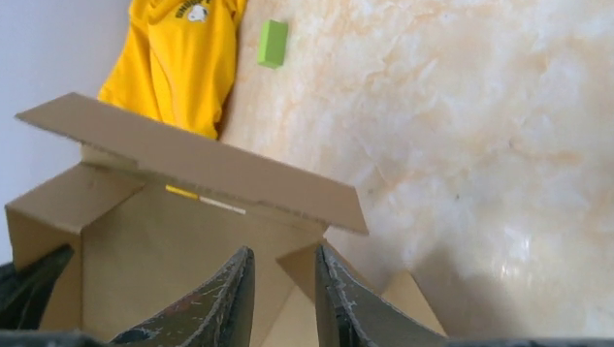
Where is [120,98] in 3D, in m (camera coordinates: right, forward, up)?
(-0.334, 0.746, 0.134)

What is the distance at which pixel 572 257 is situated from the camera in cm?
20.6

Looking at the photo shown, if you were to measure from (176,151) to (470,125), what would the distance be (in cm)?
18.1

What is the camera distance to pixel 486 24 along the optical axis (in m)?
0.271

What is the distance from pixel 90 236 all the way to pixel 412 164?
9.97 inches

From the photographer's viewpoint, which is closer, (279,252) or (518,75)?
(518,75)

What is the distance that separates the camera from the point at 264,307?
340 millimetres

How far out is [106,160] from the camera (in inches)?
10.76

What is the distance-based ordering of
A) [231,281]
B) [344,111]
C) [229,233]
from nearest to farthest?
[231,281]
[229,233]
[344,111]

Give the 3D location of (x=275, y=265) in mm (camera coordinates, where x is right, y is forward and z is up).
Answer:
(-24, 312, -69)

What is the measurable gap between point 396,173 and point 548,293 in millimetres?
137

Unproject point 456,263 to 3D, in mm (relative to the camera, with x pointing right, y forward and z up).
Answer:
(94, 264, -57)

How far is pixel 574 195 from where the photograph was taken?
211mm

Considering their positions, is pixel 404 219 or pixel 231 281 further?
pixel 404 219

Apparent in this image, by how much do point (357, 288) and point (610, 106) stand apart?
177 mm

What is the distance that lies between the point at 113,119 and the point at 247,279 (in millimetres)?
144

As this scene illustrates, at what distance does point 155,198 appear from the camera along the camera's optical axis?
300 mm

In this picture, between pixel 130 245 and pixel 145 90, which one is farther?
pixel 145 90

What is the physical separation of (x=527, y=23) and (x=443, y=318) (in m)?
0.184

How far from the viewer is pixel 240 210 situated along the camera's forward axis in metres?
0.297

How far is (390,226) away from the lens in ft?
1.050

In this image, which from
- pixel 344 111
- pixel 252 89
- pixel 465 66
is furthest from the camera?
pixel 252 89

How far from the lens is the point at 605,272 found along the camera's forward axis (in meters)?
0.194
